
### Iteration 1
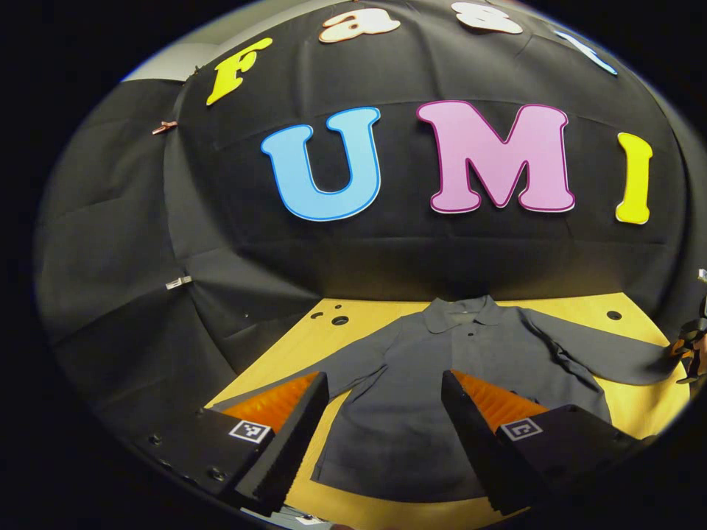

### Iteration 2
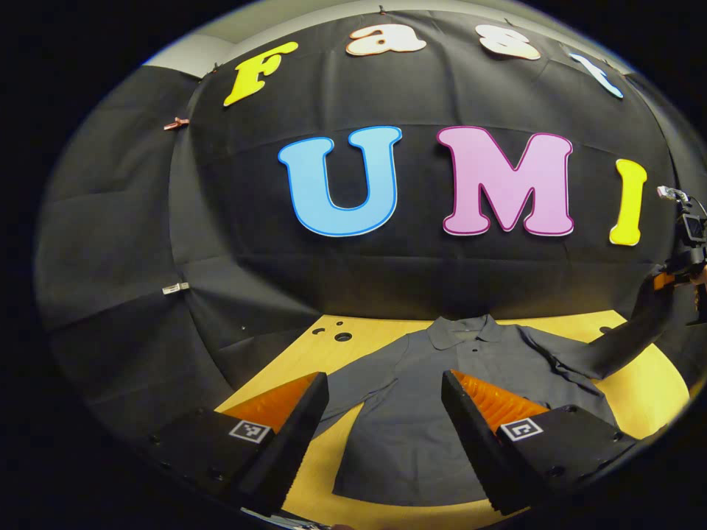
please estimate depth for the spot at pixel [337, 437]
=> 12.1 inches
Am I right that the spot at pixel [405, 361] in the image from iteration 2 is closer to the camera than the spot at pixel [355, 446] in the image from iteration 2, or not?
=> No
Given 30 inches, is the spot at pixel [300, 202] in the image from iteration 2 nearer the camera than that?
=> Yes
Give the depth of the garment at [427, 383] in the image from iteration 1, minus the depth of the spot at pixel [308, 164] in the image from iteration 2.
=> -7.8 inches
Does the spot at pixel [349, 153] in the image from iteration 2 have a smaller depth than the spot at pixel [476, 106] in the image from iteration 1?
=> No
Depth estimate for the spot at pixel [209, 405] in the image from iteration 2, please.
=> 23.7 inches
